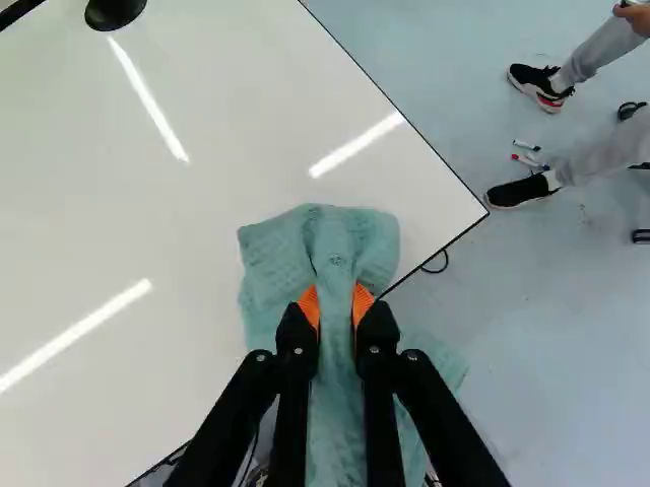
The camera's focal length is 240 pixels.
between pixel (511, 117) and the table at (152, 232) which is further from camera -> pixel (511, 117)
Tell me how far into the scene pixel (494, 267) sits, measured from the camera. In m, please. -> 1.026
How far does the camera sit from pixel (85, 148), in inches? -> 10.6
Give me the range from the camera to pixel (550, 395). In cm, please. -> 94.9
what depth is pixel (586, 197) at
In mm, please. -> 1077
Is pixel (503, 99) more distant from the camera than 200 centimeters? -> No
